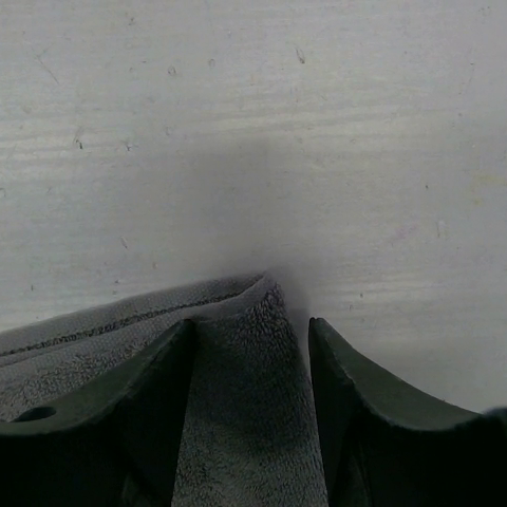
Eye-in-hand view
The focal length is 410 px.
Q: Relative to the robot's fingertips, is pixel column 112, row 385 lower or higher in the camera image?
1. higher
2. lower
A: 2
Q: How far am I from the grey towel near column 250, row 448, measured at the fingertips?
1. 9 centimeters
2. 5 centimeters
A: 2
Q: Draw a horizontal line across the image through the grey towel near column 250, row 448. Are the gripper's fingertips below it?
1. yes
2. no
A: 2
